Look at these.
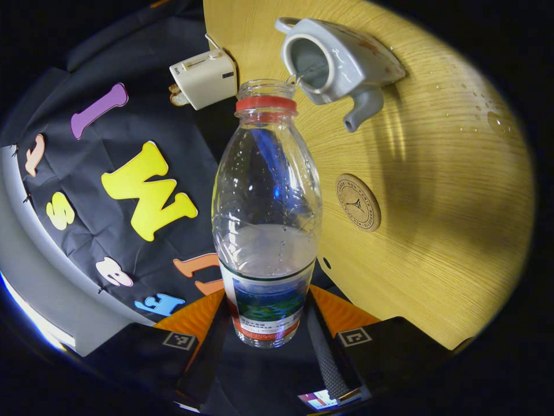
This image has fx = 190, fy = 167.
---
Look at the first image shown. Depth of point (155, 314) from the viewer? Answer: 28.0 inches.
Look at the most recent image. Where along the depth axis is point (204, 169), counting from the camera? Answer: 19.5 inches.
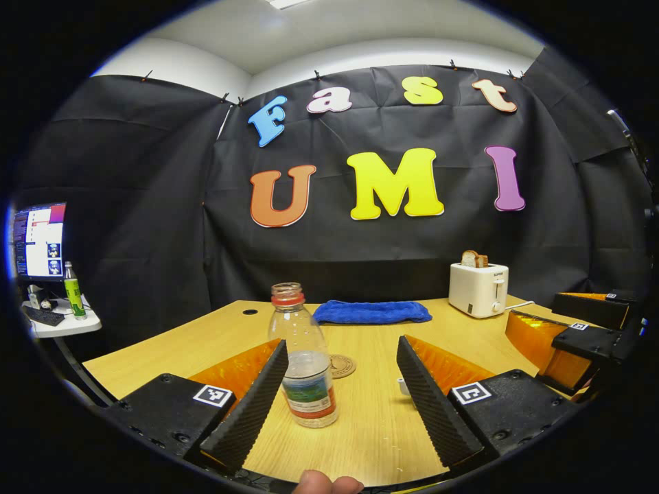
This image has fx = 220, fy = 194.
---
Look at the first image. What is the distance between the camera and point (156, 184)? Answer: 18.6 inches.
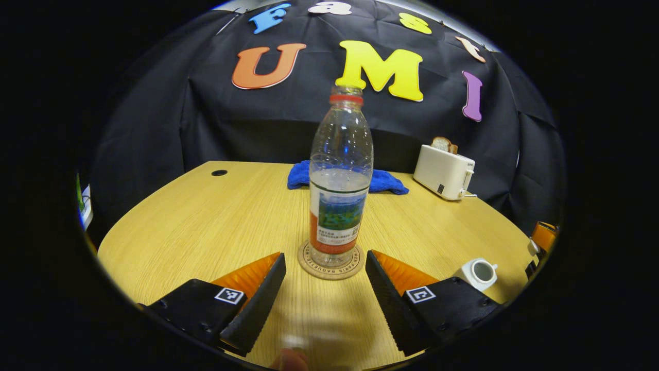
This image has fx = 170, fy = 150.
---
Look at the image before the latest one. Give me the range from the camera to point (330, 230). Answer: 28.5 inches.
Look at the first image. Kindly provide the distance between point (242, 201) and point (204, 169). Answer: 18.9 inches.
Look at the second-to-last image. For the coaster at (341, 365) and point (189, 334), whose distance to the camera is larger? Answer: Point (189, 334).
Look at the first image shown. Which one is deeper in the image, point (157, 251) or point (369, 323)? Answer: Point (157, 251).
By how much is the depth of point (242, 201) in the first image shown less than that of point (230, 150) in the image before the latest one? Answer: 31.6 inches.
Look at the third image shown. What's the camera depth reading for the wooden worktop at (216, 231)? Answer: 7.7 inches.
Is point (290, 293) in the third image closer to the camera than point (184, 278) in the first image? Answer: Yep.
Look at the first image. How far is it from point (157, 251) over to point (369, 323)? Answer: 28.6 inches.
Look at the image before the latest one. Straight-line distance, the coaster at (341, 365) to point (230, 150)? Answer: 42.0 inches.
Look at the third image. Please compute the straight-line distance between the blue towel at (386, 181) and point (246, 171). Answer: 16.2 inches.
